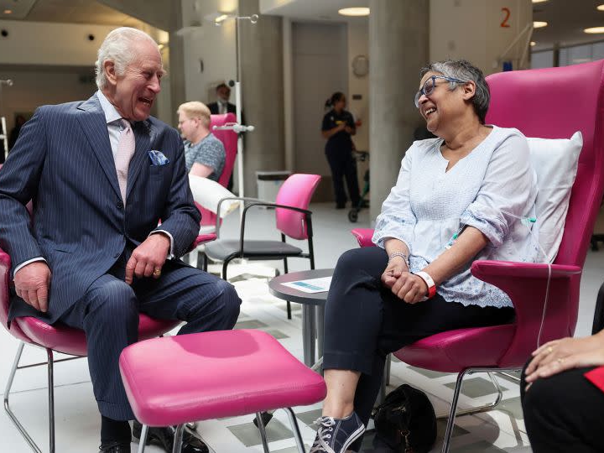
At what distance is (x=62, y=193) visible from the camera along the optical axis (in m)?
2.18

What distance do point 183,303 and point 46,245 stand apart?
0.47m

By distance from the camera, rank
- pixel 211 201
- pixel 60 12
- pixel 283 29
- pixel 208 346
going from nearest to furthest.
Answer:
pixel 208 346
pixel 211 201
pixel 283 29
pixel 60 12

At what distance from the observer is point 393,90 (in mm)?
7331

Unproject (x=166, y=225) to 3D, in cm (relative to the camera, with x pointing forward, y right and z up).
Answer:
(228, -45, 0)

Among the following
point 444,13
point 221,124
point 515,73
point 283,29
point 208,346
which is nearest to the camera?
point 208,346

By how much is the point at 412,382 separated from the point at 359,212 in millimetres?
6116

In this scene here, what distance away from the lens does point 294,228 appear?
3835mm

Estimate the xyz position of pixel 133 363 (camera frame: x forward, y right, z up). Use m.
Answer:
(1.58, -0.39, -0.31)

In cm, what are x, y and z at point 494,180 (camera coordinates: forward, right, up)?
(211, 59, 14)

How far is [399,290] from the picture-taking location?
1949 mm

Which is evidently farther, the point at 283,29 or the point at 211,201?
the point at 283,29

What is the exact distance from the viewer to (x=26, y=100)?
18885 mm

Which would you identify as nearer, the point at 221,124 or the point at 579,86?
the point at 579,86

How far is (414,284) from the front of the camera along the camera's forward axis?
1941 millimetres

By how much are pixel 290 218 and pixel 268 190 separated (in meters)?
5.96

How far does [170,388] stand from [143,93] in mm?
1150

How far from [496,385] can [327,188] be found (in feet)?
26.6

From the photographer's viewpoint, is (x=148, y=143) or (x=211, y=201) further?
(x=211, y=201)

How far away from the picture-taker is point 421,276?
6.47 ft

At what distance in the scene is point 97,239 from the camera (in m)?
2.18

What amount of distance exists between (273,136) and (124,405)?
883cm

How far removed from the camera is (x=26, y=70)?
18.1 metres
